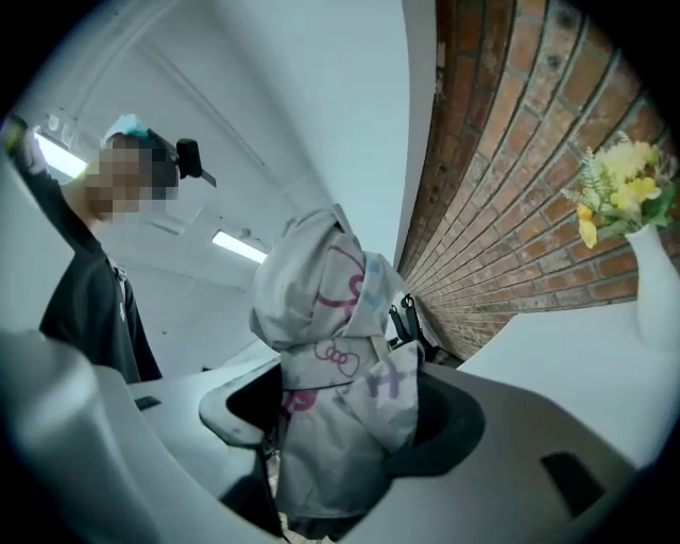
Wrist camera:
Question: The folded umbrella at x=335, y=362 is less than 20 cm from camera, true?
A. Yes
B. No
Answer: A

